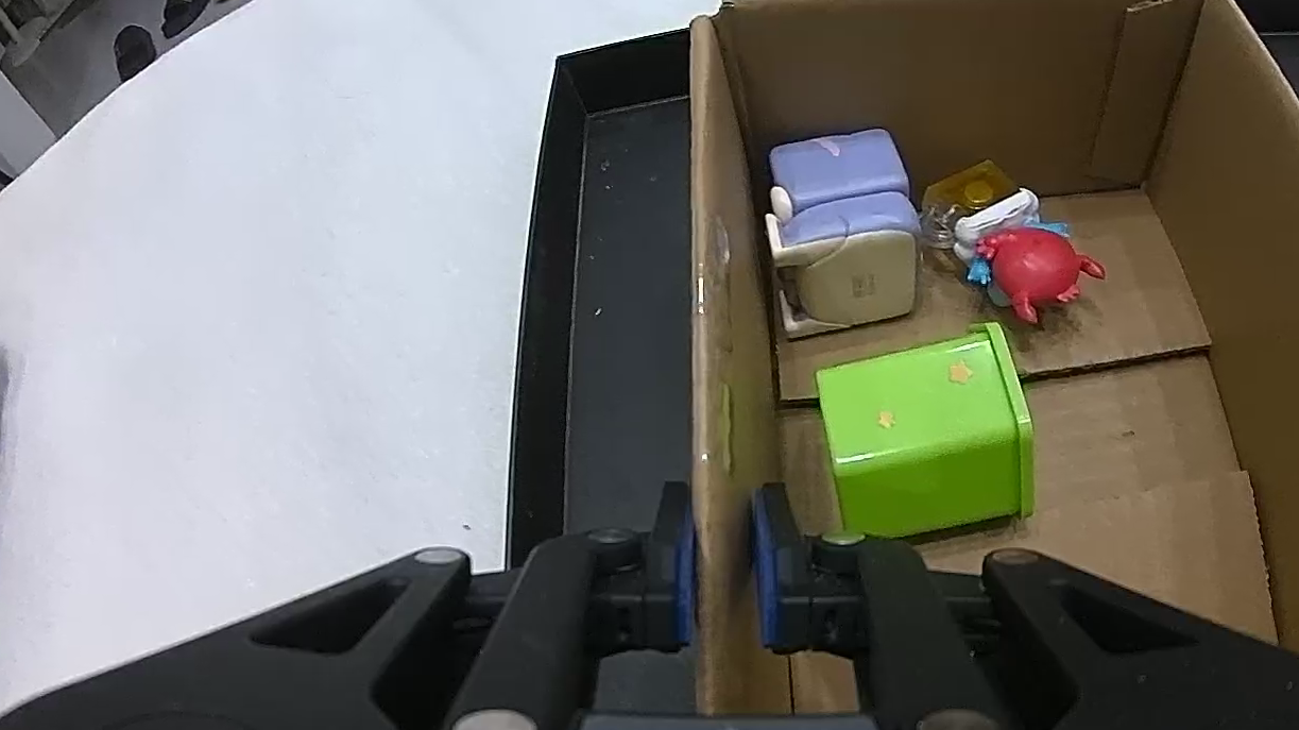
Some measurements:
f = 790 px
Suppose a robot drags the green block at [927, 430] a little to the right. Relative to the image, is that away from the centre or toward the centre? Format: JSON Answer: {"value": "away from the centre"}
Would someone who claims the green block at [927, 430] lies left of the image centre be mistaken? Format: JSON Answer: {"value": "yes"}
